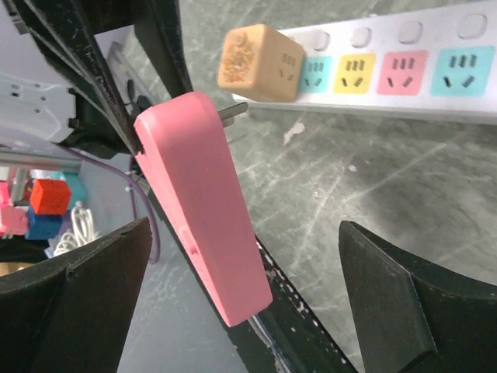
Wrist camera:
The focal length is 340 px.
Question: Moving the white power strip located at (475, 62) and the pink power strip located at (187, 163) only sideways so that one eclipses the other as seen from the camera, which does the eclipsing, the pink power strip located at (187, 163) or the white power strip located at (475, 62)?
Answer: the pink power strip

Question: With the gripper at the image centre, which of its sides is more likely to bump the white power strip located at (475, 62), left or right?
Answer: right

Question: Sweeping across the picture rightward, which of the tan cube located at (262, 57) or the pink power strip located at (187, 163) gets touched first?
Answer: the pink power strip

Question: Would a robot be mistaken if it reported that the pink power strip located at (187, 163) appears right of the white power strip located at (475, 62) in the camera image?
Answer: yes

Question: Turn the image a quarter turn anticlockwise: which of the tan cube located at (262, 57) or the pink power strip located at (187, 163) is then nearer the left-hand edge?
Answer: the tan cube

